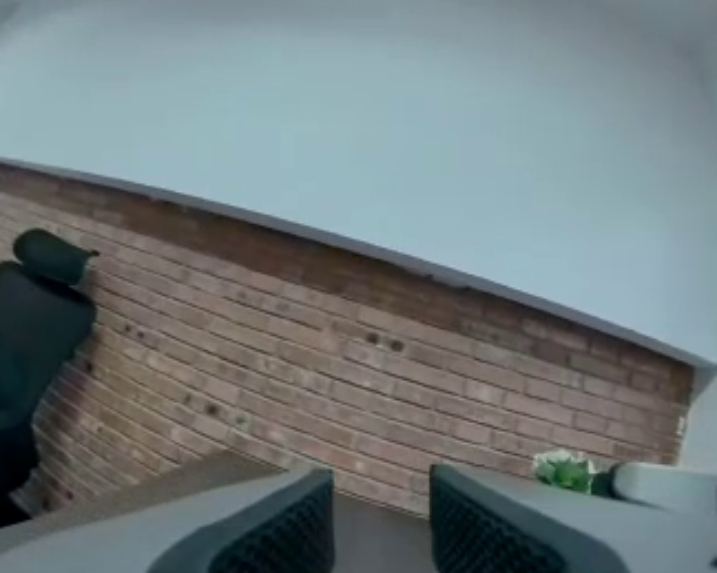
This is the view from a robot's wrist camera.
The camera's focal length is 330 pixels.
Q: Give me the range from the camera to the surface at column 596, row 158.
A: Around 93.7 centimeters.
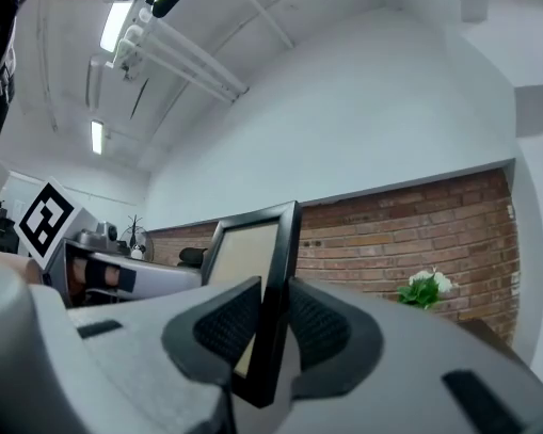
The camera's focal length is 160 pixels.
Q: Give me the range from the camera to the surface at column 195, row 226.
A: Around 186.3 centimeters.
